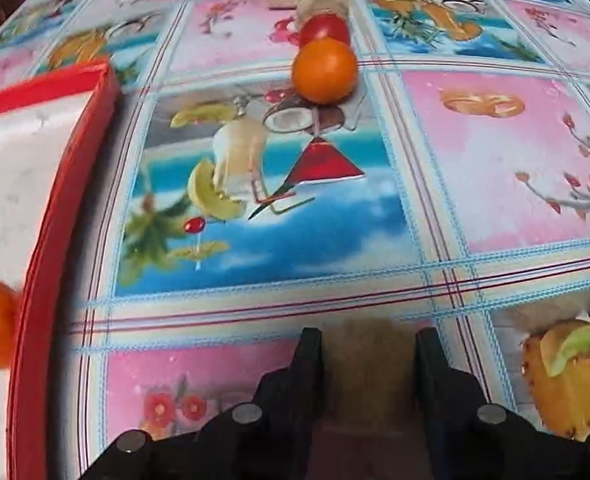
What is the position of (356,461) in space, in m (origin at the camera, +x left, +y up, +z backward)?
(-0.016, -0.068, -0.105)

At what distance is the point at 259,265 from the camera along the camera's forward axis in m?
0.146

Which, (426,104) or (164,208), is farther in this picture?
(426,104)

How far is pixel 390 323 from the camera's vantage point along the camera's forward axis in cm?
12.9

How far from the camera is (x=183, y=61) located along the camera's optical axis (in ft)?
0.753

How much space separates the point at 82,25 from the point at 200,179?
0.279m

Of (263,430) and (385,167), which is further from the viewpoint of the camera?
(385,167)

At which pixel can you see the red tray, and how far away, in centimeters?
(76, 158), 14.9 centimeters

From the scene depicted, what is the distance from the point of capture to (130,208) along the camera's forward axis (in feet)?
0.545

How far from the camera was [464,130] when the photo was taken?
178mm

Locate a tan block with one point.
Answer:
(368, 373)

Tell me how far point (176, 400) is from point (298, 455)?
64 millimetres

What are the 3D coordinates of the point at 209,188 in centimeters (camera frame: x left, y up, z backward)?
(3.8, 2.2, -16.8)

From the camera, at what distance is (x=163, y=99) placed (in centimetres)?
20.8

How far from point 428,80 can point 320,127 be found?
0.076 m

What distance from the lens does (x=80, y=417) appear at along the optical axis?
0.117m

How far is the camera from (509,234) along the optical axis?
144mm

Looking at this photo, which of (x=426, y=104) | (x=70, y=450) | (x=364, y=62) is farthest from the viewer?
(x=364, y=62)

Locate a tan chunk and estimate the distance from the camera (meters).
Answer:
(323, 2), 0.205 meters

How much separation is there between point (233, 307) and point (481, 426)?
0.306ft
